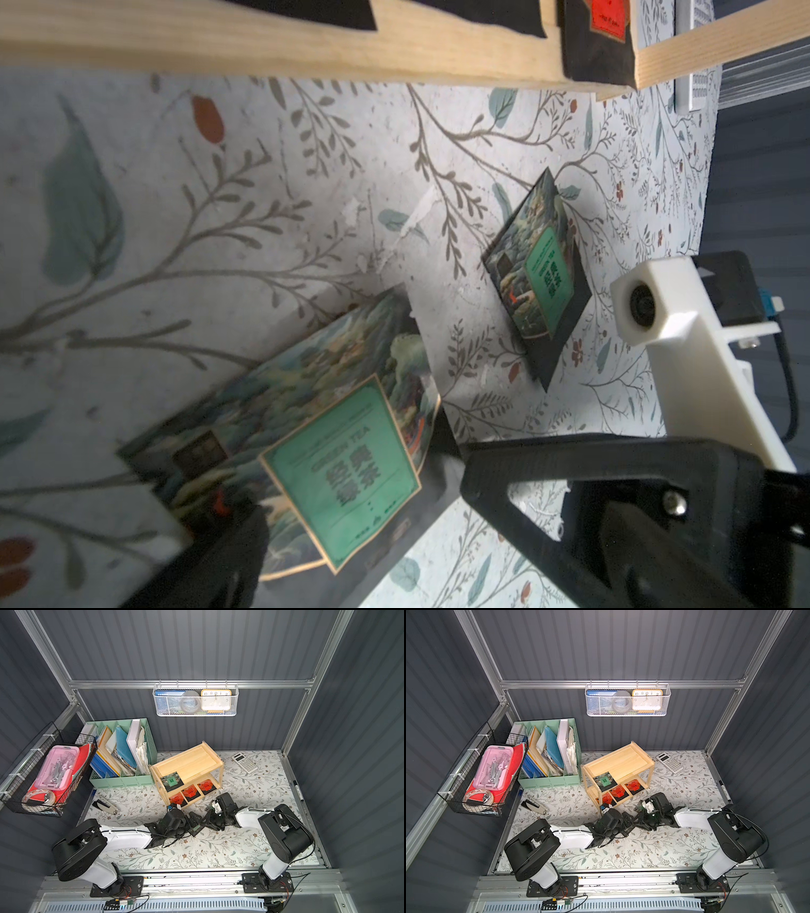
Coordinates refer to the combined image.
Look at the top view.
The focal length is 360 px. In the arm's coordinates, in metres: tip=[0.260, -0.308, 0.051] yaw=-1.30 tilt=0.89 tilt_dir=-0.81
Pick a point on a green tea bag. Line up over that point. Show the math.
Green tea bag: at (333, 470)
Where the gripper would land: (362, 480)
Gap right in the picture ≈ -0.010 m
Gap up in the picture ≈ 0.006 m
Picture right, in the arm's axes = (cos(yaw), sin(yaw)) = (cos(-1.30), sin(-1.30)) = (0.267, -0.964)
Picture up, in the arm's axes = (-sin(yaw), cos(yaw)) = (0.964, 0.267)
Move = gap right × picture right + gap up × picture up = -0.010 × (0.267, -0.964) + 0.006 × (0.964, 0.267) = (0.003, 0.011) m
Goal = tip + move = (0.260, -0.308) + (0.003, 0.011) = (0.263, -0.297) m
Distance to move = √(0.003² + 0.011²) = 0.011 m
Lined up before moving (within 0.02 m)? 0.011 < 0.02, so yes
